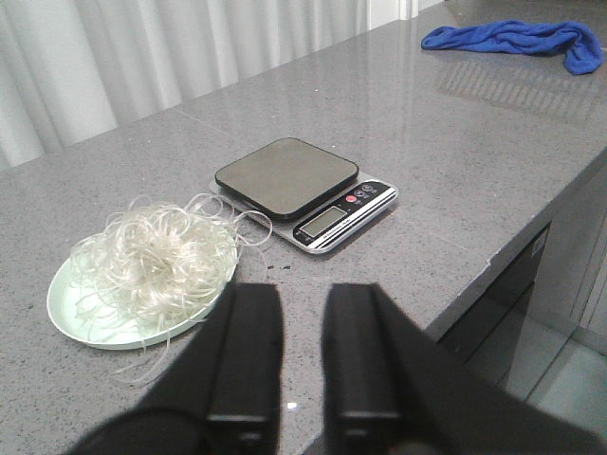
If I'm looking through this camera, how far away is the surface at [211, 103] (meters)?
0.868 m
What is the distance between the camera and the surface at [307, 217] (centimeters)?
50.9 cm
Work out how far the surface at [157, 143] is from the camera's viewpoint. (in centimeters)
74.9 cm
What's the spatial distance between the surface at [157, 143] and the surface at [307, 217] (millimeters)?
357 mm
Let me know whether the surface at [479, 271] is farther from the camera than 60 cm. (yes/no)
no
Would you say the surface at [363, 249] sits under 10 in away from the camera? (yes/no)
no
